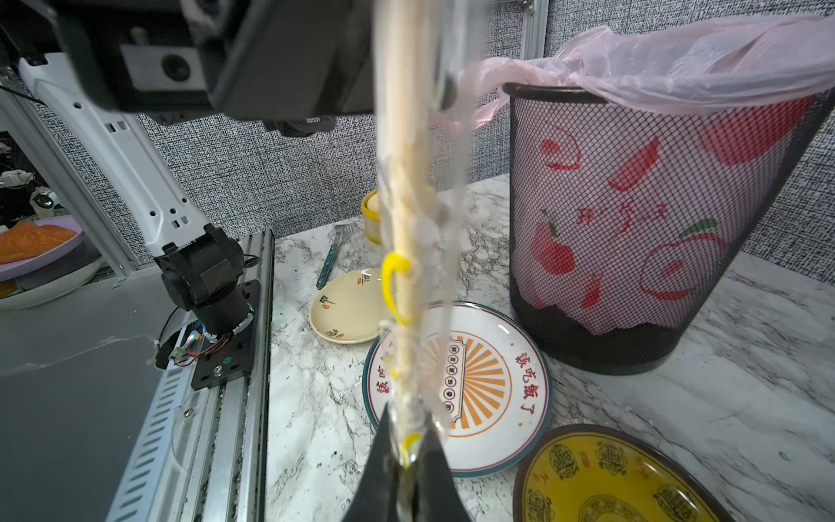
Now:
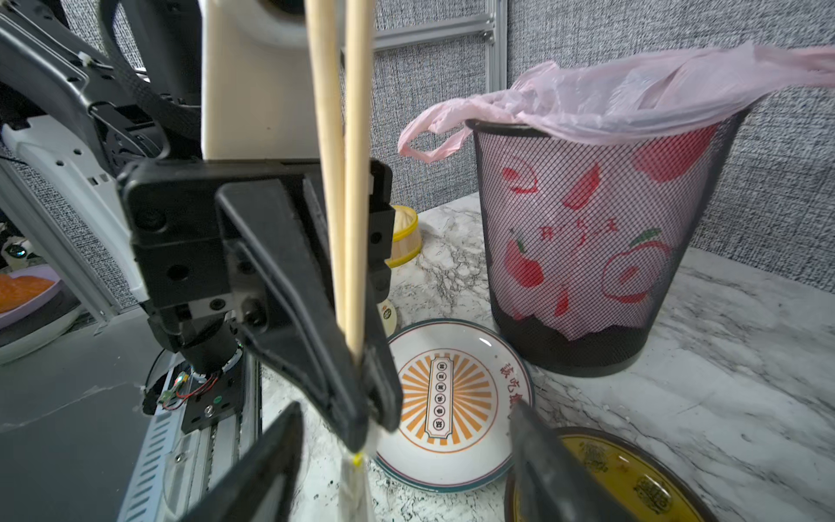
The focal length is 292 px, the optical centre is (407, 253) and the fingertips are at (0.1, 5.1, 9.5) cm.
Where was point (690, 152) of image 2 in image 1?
[774, 129]
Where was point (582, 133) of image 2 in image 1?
[646, 99]
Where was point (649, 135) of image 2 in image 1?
[729, 105]
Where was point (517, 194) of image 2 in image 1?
[556, 171]
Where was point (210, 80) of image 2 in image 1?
out of view
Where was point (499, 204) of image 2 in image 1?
[533, 181]
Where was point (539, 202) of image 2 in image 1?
[581, 180]
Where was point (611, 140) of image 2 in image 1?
[680, 109]
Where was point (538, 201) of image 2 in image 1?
[580, 179]
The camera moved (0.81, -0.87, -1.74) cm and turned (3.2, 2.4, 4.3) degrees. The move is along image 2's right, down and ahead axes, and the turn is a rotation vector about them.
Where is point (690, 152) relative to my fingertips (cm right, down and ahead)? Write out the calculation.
In image 1: (774, 129)
Lens distortion: small
With the camera's turn undone = (774, 129) rotated by (-3.2, -2.4, -4.3) degrees = (727, 129)
Parallax in x = 727 - 690 = 37 px
Pixels from centre = 727 - 407 = 320 px
Depth = (focal length × move right - pixels from centre × move ahead) / parallax = (292 × 0.81 - 320 × (-1.74)) / 37 = (236.52 - (-556.8)) / 37 = 793.32 / 37 = 21.4 cm
Right of the camera ≈ 20.9 cm
Down from the camera ≈ -7.0 cm
From the fingertips = (right, down, depth) - fingertips = (20.9, -7.0, 21.4) - (0.1, 5.1, 9.5) = (20.8, -12.1, 11.9) cm
If I closed now, would that point be between the fingertips? no
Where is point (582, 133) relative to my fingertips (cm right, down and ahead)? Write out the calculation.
In image 1: (646, 99)
Lens distortion: small, but non-square pixels can throw off triangulation
Estimated depth ≈ 19.9 cm
Right of the camera ≈ 12.0 cm
Down from the camera ≈ -7.6 cm
From the fingertips = (right, down, depth) - fingertips = (12.0, -7.6, 19.9) - (0.1, 5.1, 9.5) = (11.9, -12.7, 10.4) cm
If I closed now, would that point be between the fingertips? no
